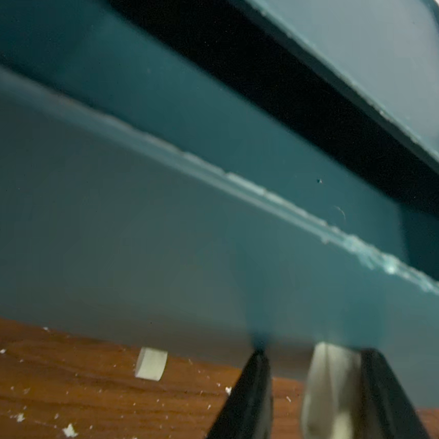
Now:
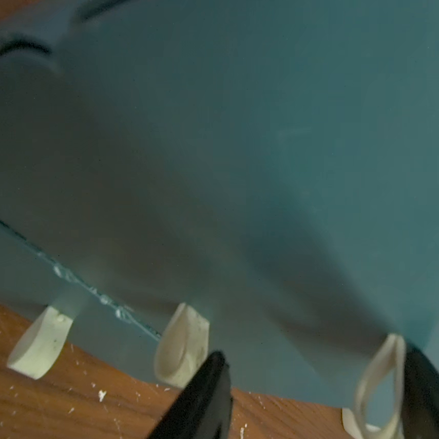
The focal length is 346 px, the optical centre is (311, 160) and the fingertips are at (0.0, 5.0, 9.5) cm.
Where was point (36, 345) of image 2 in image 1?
[146, 357]
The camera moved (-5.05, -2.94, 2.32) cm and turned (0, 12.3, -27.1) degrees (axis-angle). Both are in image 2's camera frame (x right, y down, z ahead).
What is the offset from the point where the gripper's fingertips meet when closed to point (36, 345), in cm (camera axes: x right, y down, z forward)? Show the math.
Same point in image 1: (146, 357)
Lens distortion: small
Corrected for the turn = (146, 357) rotated by (0, -12.3, 27.1) degrees = (-45, 258)
Shift in y = 258 - 345 = -87 px
Pixels from centre = 258 - 160 = 98 px
Depth = (focal length × move down - pixels from centre × move ahead) / shift = (346 × (-2.94) - 98 × 2.32) / (-87) = (-1017.24 - 227.36) / (-87) = -1244.6 / (-87) = 14.3 cm
Right of the camera ≈ -11.4 cm
Down from the camera ≈ 7.1 cm
From the fingertips = (right, down, depth) - fingertips = (-11.4, 7.1, 14.3) - (0.0, 5.0, 9.5) = (-11.4, 2.1, 4.8) cm
Between the fingers? no
